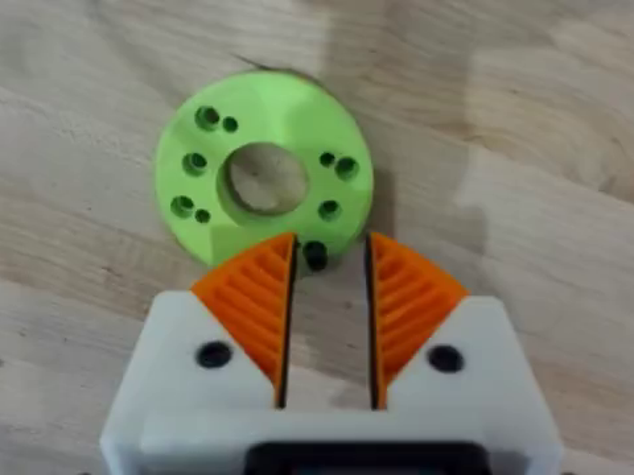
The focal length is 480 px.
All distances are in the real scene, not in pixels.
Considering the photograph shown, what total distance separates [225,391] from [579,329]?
0.641 ft

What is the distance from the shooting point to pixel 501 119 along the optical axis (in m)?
0.206

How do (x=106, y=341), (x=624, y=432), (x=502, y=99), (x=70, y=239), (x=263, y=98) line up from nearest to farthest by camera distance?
(x=263, y=98) < (x=502, y=99) < (x=70, y=239) < (x=106, y=341) < (x=624, y=432)

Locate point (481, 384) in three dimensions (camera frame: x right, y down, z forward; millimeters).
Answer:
(43, 39, 128)

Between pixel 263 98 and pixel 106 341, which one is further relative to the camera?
pixel 106 341

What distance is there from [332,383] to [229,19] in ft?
0.596

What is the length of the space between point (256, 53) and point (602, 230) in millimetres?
176

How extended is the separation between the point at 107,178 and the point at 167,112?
1.62 inches

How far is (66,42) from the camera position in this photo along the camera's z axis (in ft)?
0.637

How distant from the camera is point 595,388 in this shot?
0.258 metres

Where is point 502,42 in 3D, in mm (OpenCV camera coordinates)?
(75, -79, 195)

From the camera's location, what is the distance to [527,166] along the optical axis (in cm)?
21.4

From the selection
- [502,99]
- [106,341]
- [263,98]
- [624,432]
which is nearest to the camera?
[263,98]

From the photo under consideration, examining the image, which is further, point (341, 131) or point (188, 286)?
point (188, 286)

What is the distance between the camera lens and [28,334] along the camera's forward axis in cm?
24.4

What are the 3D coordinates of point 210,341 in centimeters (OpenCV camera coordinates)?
(-3.2, 3.1, 14.7)

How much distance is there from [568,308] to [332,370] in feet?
0.403

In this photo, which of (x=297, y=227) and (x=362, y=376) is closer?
(x=297, y=227)

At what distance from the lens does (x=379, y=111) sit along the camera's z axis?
204mm

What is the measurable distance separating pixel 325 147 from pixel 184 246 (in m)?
0.073

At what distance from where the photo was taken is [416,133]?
20.8 cm

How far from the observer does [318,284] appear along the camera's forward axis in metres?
0.235

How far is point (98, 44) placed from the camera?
0.194 meters
